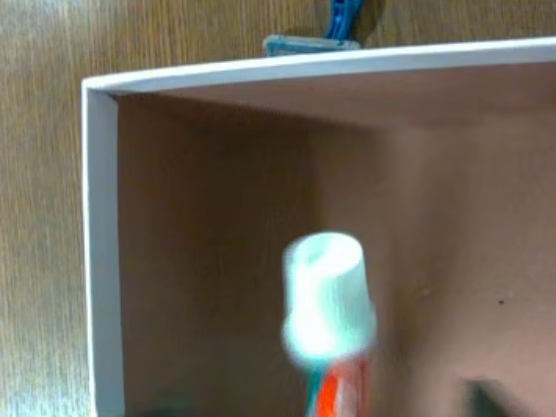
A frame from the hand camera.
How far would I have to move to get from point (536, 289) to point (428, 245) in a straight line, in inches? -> 1.7 inches
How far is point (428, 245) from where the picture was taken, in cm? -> 19.6 centimetres
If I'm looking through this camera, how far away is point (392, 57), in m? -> 0.114 metres
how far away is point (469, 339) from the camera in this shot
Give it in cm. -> 19.3 centimetres
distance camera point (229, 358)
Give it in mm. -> 210 millimetres
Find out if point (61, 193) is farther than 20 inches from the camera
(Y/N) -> N
